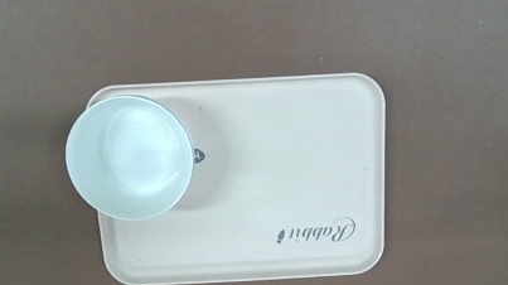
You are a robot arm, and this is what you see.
The white cup at (130, 150) has a width of 4.6 in.
